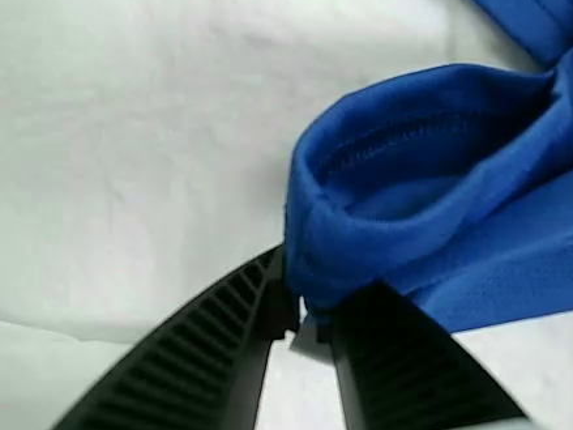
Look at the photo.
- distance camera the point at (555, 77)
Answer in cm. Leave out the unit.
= 14.5
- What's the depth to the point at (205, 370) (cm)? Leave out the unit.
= 9.7
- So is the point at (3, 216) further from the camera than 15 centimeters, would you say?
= Yes.
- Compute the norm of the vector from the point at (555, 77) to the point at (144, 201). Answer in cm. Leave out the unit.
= 12.7
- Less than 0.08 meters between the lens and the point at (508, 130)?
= No.
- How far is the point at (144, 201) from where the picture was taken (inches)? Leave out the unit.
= 7.5
